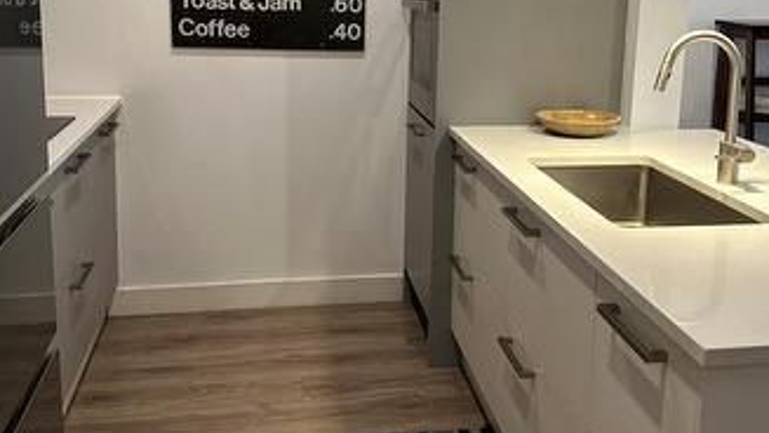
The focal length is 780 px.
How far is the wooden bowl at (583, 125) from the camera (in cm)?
249.8
